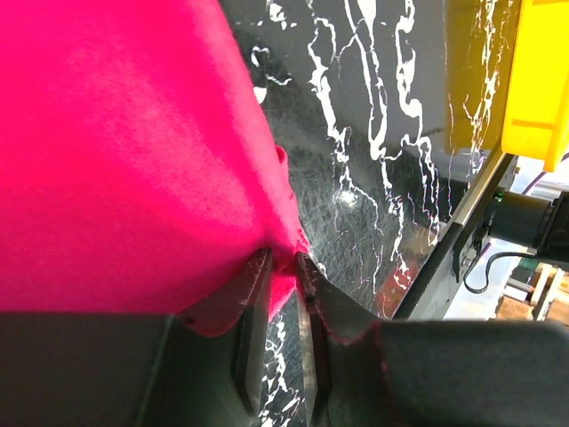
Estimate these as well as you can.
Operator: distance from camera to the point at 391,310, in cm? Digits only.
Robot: 31.6
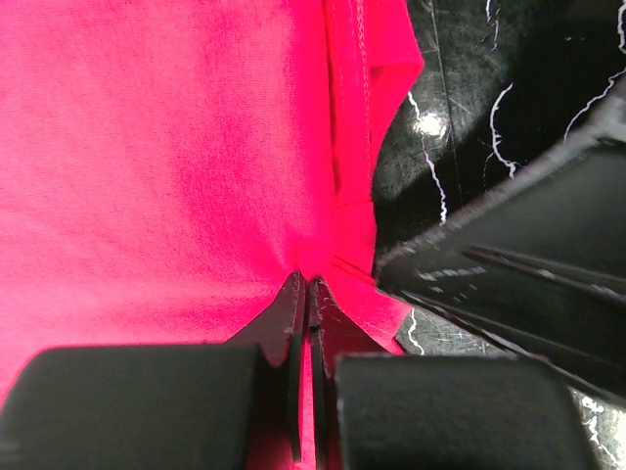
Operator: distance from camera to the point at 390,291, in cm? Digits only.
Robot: 13.2
